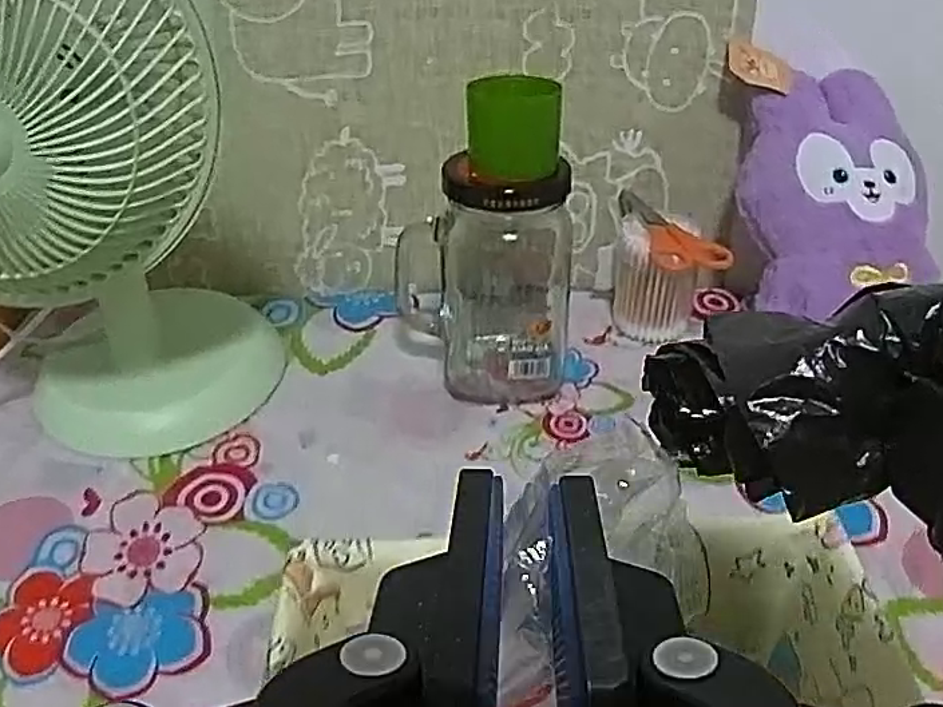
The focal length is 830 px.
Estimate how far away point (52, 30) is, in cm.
28.3
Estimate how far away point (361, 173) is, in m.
0.57
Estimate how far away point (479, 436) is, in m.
0.47
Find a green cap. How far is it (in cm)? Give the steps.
Location: (510, 112)
Endpoints: (514, 74), (514, 182)
Apparent span = 182 - 74 = 108 px
Physical span ~ 5.8 cm
Distance = focal length * physical span / apparent span = 830 * 5.8 / 108 = 44.6 cm
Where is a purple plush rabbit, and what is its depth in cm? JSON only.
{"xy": [829, 185], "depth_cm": 49.4}
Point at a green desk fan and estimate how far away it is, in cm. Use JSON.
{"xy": [12, 75], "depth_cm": 28.4}
